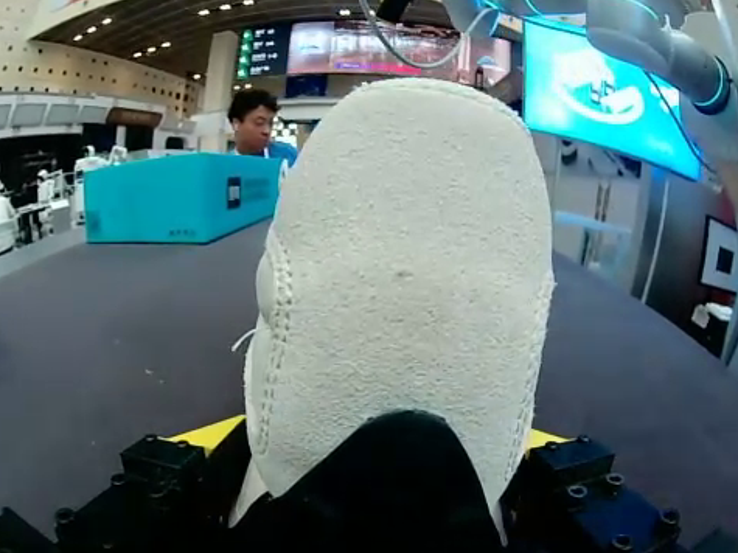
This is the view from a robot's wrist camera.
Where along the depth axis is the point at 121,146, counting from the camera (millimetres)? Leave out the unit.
4693
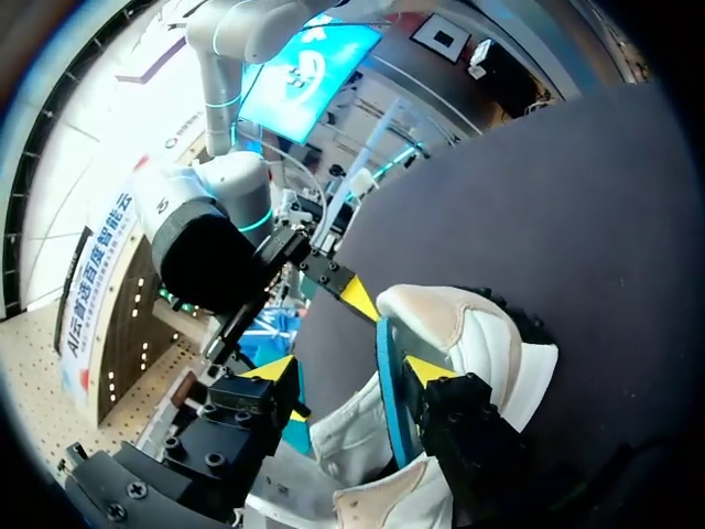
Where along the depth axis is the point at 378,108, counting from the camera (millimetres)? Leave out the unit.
2885
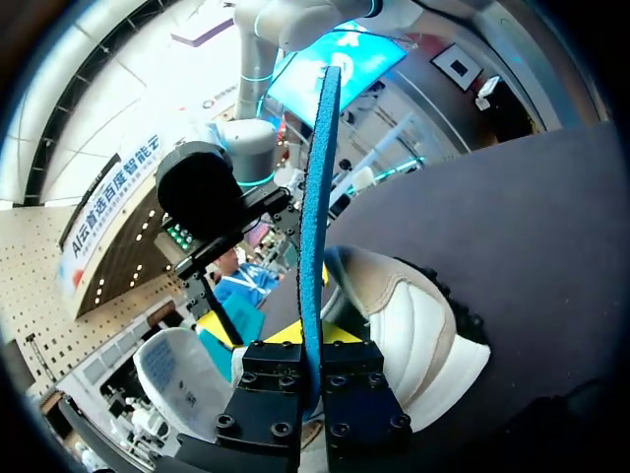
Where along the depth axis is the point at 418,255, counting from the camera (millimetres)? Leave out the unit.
246
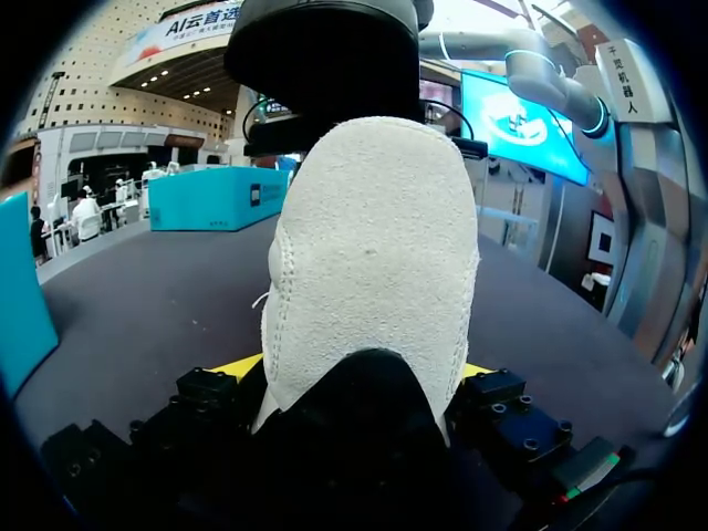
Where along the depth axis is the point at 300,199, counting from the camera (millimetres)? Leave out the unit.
64
